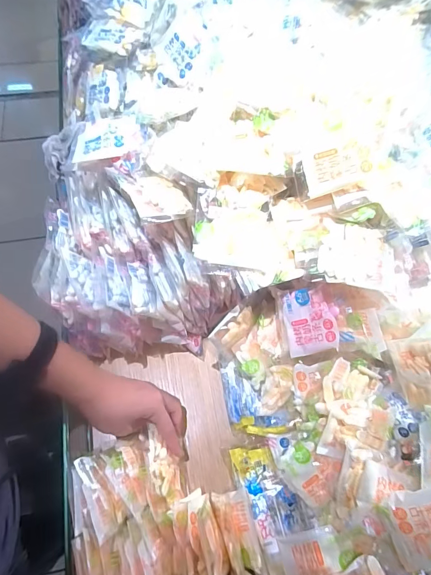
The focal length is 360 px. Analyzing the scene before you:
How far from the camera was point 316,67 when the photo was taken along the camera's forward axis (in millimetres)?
441

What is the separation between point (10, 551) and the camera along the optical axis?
40.2 cm

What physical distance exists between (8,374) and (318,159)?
443mm

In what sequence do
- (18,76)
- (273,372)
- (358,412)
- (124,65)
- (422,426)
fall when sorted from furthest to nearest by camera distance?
(18,76) → (124,65) → (273,372) → (358,412) → (422,426)

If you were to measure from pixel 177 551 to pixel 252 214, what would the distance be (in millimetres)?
404

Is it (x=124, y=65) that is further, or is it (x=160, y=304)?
(x=124, y=65)

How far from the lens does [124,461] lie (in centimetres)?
46.1

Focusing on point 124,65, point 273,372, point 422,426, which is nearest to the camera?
point 422,426

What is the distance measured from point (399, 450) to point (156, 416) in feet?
1.00

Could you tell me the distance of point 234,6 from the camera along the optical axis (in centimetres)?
56.3

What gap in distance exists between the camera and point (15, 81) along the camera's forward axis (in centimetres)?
205.4

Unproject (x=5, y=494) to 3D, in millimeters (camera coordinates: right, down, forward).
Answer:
(-231, 227, 398)

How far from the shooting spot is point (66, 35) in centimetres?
75.9

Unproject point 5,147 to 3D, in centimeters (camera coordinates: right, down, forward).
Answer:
(-105.8, -70.4, 182.5)

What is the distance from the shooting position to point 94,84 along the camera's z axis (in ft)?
2.09

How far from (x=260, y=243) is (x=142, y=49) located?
0.46m

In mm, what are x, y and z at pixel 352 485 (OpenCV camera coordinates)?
(157, 227, 416)

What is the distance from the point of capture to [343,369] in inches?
17.45

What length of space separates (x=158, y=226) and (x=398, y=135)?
1.028 feet

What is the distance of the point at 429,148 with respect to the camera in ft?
1.63

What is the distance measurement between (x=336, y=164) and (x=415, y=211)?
0.10 m

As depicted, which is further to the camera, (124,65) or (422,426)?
(124,65)

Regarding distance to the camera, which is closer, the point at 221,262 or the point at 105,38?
the point at 221,262
